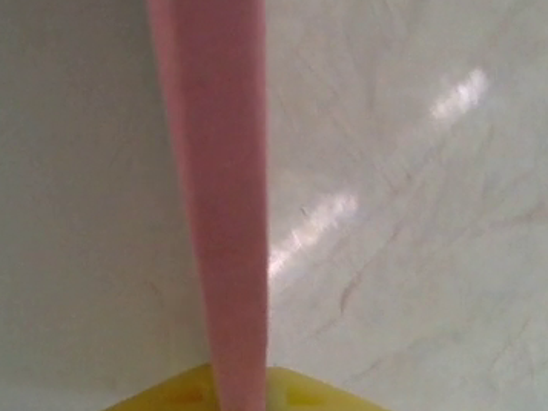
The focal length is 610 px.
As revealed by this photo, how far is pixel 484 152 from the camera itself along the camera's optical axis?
14.4cm

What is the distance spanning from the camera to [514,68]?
13.6 centimetres

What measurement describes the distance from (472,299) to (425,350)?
0.019m

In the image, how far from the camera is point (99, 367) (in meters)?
0.150

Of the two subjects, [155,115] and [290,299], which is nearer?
[155,115]

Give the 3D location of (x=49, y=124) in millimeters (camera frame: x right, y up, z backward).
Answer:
(-46, 17, -121)

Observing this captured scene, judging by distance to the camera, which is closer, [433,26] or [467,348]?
[433,26]

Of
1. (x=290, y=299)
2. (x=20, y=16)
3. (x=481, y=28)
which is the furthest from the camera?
(x=290, y=299)

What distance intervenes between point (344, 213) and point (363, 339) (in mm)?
39

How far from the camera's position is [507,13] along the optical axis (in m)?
0.130

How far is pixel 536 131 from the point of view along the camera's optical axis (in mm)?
145

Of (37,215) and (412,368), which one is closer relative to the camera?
(37,215)

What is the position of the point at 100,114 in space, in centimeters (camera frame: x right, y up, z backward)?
(-3.6, 1.9, -12.2)

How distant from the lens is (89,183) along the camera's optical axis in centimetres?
12.8

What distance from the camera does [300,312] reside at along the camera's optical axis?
15.4 centimetres

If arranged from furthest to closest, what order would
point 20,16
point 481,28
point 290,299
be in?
point 290,299 → point 481,28 → point 20,16

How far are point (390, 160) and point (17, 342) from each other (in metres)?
0.098

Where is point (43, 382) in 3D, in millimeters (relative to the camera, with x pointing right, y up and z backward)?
(-57, -44, -149)

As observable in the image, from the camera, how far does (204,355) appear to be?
0.155 metres

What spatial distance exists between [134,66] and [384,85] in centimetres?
5.4

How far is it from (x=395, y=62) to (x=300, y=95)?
0.071 ft

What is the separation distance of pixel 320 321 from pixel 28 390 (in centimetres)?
7.5

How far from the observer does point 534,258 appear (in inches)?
6.37
